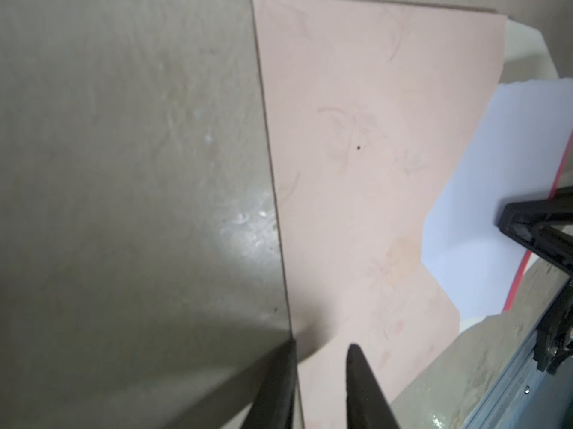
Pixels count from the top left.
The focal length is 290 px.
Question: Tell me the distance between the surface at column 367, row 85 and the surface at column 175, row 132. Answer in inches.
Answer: ~2.2 inches

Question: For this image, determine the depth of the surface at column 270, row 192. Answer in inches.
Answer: ~3.1 inches

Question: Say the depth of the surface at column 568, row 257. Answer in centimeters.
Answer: ~12.4 centimeters

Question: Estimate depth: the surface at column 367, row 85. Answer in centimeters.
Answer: ~8.4 centimeters

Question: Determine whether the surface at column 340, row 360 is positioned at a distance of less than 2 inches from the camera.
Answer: no

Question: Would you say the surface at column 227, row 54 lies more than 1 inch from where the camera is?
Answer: yes

